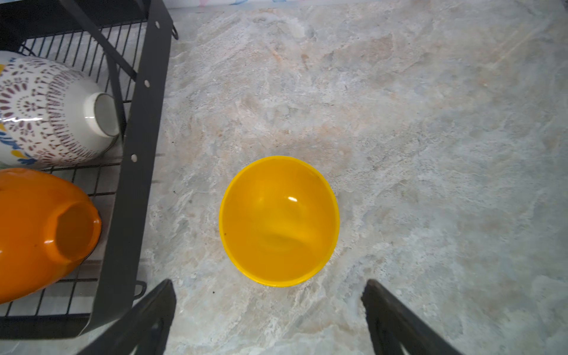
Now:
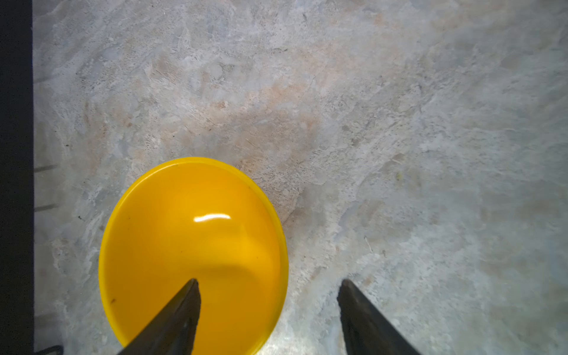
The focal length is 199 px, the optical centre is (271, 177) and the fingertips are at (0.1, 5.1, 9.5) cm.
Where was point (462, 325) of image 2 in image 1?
[445, 299]
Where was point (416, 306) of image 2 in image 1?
[413, 282]
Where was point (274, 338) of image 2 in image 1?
[310, 294]
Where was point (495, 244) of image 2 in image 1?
[466, 246]
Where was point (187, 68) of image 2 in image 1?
[265, 106]
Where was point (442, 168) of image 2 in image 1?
[432, 192]
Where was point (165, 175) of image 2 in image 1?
[266, 165]
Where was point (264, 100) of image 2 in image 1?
[316, 133]
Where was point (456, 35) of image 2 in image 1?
[441, 113]
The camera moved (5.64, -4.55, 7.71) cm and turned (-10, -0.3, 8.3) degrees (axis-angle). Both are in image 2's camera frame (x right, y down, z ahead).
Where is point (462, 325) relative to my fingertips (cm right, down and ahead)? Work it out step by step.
Match in image 1: (445, 299)
Lens distortion: small
With the camera's turn undone = (445, 299) rotated by (10, 0.3, -8.3) degrees = (446, 232)
Disparity in y = 232 − 325 = -93 px
Pixels from centre = 232 − 177 = 55 px
Depth = (focal length × move down − pixels from centre × move ahead) / disparity = (199 × (-4.55) − 55 × 7.71) / (-93) = (-905.45 − 424.05) / (-93) = -1329.5 / (-93) = 14.3 cm
Right of the camera ≈ 13.8 cm
Down from the camera ≈ 9.9 cm
Offset = (right, down, depth) − fingertips = (13.8, 9.9, 14.3) − (0.1, 5.1, 9.5) = (13.7, 4.8, 4.8) cm
Between the fingers? no
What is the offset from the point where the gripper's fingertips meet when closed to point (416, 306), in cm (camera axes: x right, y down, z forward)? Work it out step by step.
Match in image 1: (413, 282)
Lens distortion: small
With the camera's turn undone = (413, 282) rotated by (10, 0.3, -8.3) degrees = (416, 222)
Disparity in y = 222 − 306 = -84 px
Pixels from centre = 222 − 177 = 45 px
Depth = (focal length × move down − pixels from centre × move ahead) / disparity = (199 × (-4.55) − 45 × 7.71) / (-84) = (-905.45 − 346.95) / (-84) = -1252.4 / (-84) = 14.9 cm
Right of the camera ≈ 10.9 cm
Down from the camera ≈ 9.1 cm
Offset = (right, down, depth) − fingertips = (10.9, 9.1, 14.9) − (0.1, 5.1, 9.5) = (10.8, 4.0, 5.4) cm
Between the fingers? no
